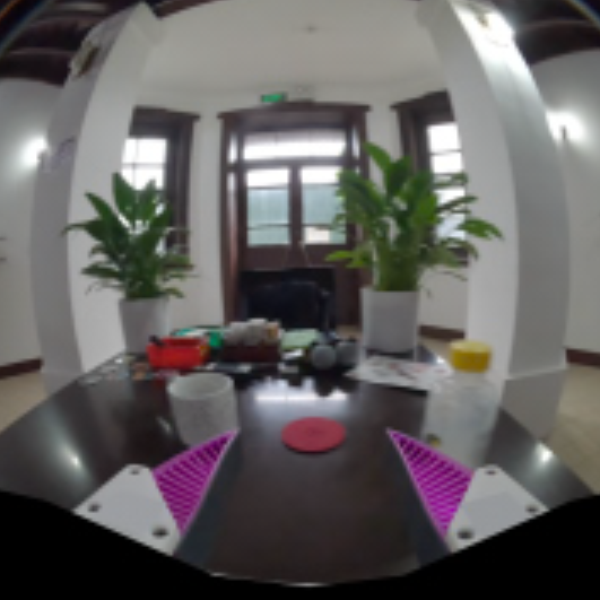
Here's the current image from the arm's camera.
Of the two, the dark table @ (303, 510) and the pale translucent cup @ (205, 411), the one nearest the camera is the dark table.
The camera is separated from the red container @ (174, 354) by 64.2 cm.
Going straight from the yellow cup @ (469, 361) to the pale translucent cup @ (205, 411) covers 30.6 cm.
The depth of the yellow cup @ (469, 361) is 20.6 cm.
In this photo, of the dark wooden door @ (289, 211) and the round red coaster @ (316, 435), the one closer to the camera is the round red coaster.
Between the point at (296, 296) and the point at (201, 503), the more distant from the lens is the point at (296, 296).
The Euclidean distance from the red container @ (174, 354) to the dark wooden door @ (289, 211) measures 320.2 cm.
